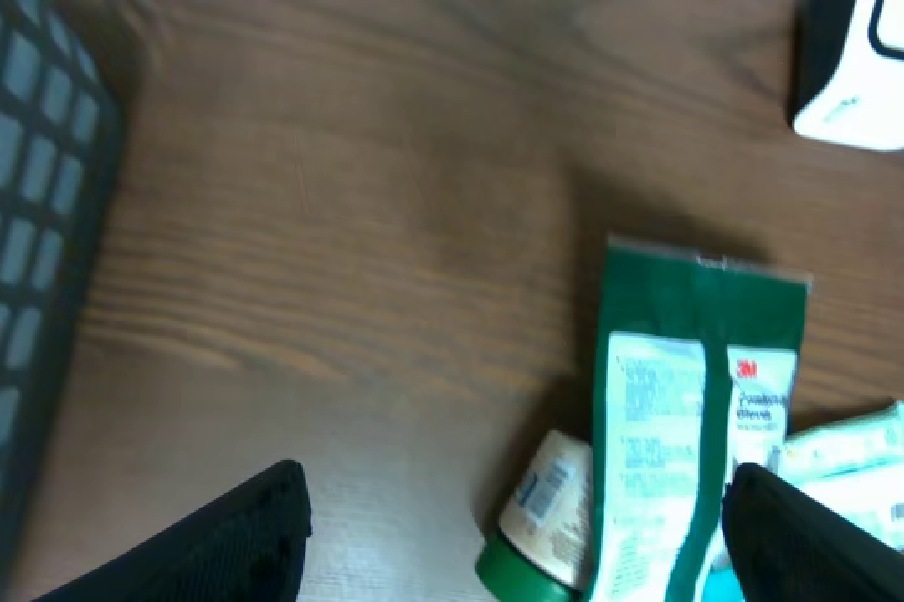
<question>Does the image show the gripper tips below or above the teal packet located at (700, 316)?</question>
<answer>Below</answer>
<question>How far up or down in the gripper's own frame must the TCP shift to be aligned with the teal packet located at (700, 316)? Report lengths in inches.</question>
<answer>Down: 2.0 in</answer>
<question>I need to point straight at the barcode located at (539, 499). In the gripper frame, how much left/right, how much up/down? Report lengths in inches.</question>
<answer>Right: 0.5 in; down: 5.1 in</answer>
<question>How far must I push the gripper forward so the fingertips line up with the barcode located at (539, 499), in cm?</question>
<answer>12.3 cm</answer>
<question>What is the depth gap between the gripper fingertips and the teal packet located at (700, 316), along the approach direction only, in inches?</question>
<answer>6.5 in</answer>
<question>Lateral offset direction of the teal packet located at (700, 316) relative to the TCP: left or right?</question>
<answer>Right</answer>
